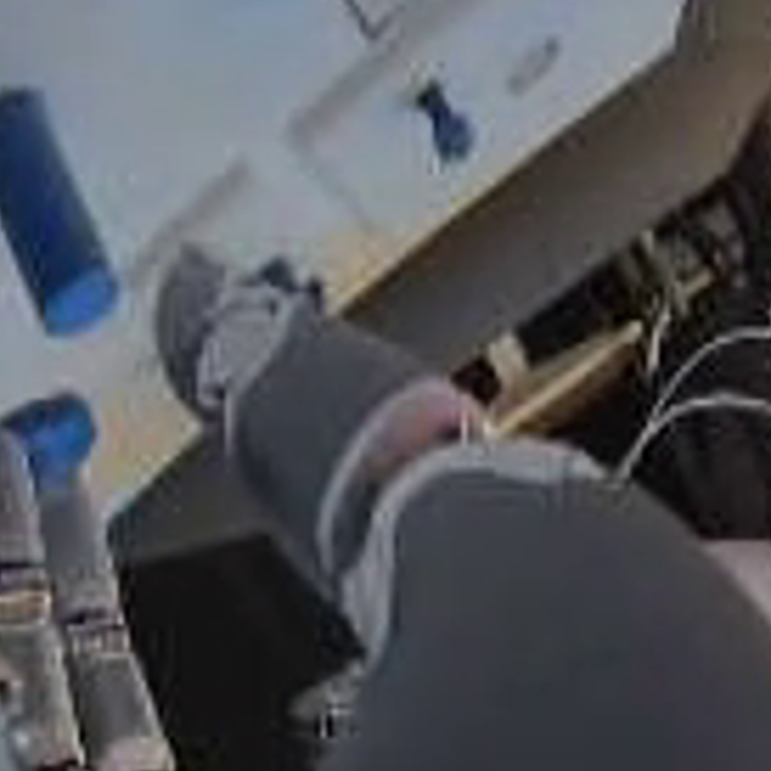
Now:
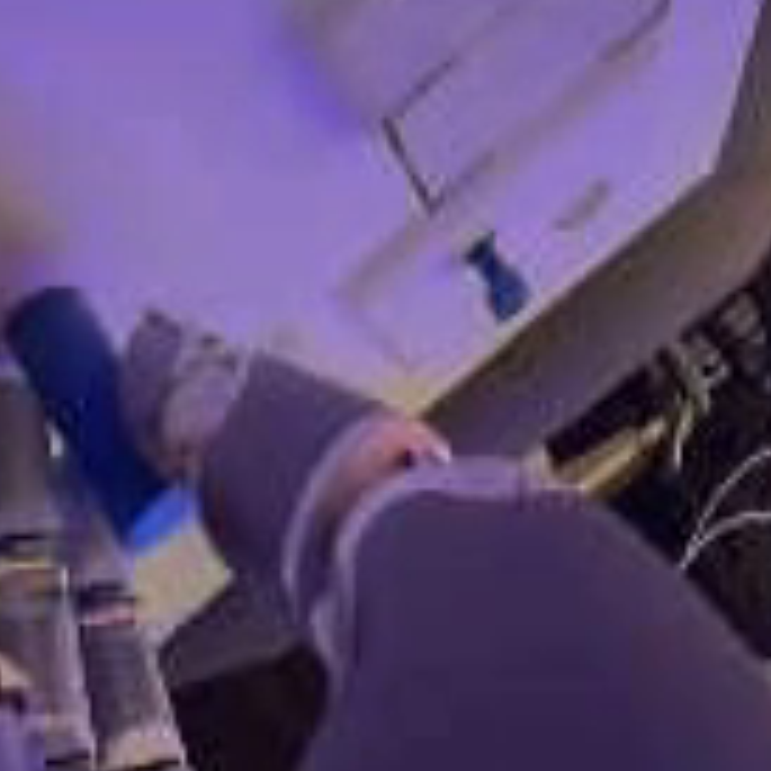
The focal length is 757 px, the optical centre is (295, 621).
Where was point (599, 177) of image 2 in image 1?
[549, 36]
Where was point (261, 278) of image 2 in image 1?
[212, 109]
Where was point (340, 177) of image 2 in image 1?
[285, 9]
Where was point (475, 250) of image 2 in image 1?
[423, 94]
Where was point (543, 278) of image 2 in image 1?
[497, 137]
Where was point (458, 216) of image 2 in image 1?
[403, 57]
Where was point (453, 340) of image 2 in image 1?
[408, 191]
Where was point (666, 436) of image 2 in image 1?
[642, 337]
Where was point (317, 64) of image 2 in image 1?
out of view
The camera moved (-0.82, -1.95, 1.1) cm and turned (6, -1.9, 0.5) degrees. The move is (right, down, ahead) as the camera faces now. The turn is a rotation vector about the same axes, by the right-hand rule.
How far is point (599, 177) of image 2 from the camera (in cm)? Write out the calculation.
Same point in image 1: (549, 36)
Lens distortion: too large to triangulate
Estimated depth ≈ 23.1 cm
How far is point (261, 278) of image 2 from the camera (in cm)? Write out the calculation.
Same point in image 1: (212, 109)
Lens distortion: too large to triangulate
Estimated depth ≈ 17.9 cm
